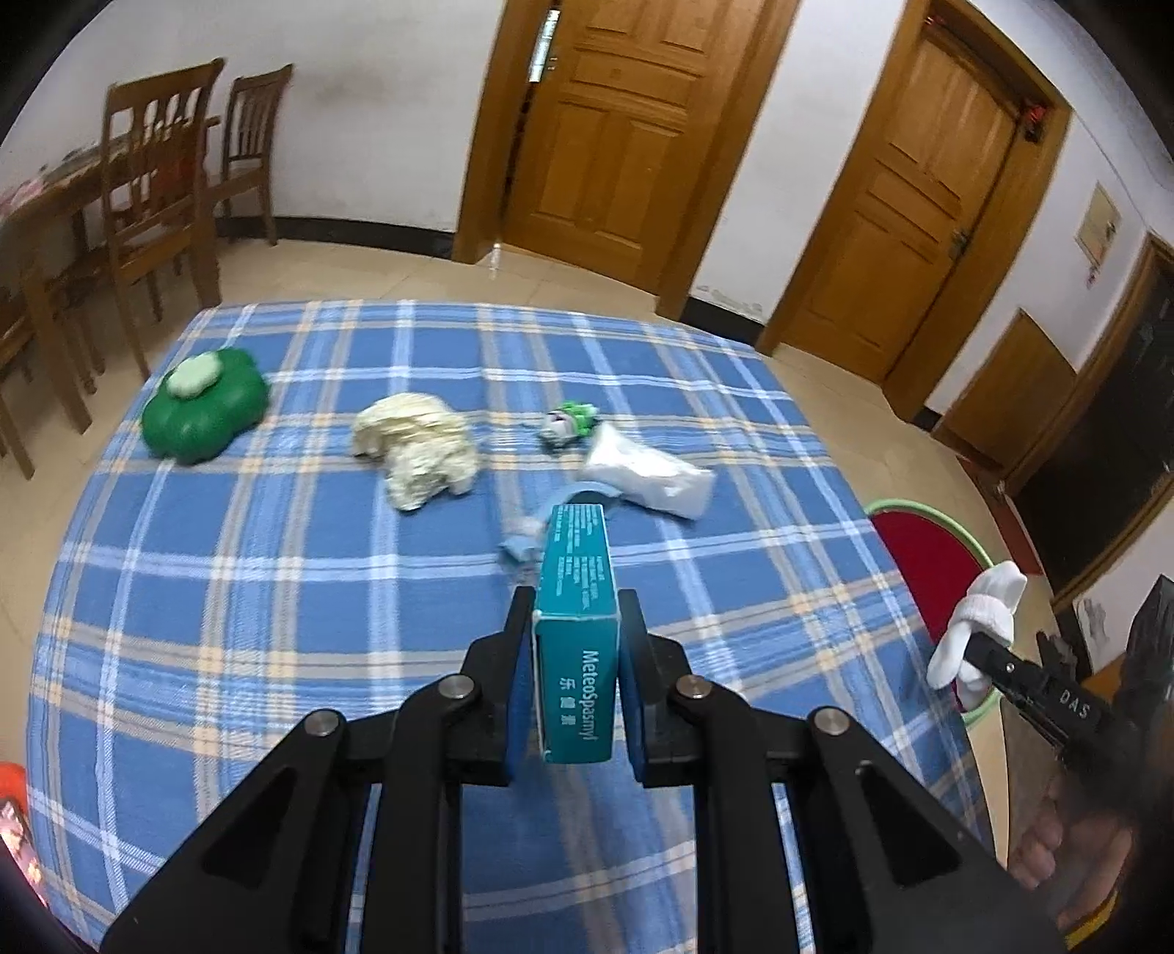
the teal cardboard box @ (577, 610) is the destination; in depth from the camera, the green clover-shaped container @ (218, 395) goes closer
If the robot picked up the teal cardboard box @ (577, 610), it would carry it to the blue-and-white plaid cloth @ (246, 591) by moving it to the left in the frame.
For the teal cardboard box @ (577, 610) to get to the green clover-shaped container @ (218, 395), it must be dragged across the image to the left.
